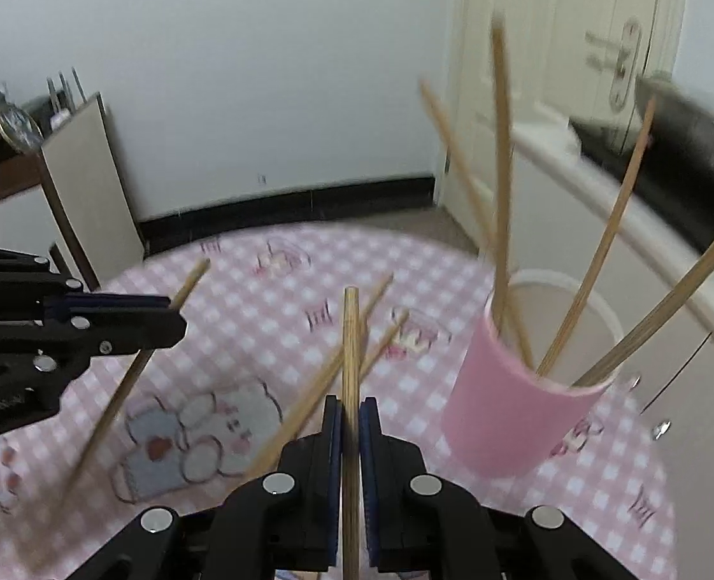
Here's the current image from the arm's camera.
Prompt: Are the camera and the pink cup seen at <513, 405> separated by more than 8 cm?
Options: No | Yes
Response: Yes

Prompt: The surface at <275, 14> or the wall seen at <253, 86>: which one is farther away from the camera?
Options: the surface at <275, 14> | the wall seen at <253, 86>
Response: the wall seen at <253, 86>

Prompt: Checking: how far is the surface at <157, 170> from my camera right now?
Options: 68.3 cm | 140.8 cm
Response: 140.8 cm

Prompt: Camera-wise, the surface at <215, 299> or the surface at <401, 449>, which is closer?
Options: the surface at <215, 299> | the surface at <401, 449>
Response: the surface at <401, 449>

